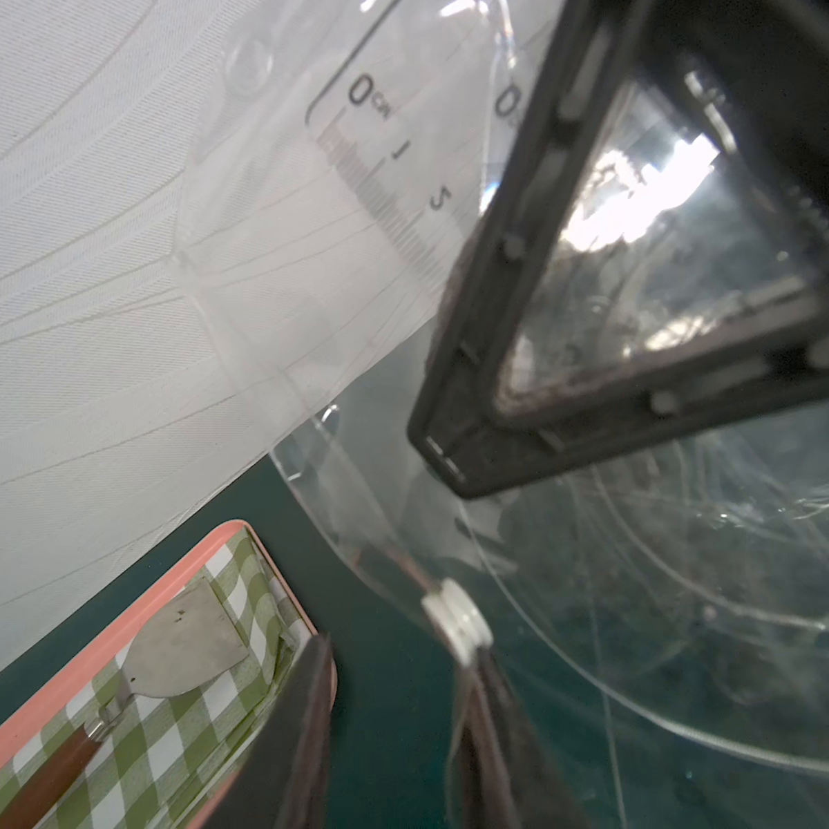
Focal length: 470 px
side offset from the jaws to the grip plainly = left: 24.4cm
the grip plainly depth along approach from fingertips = 11.9cm
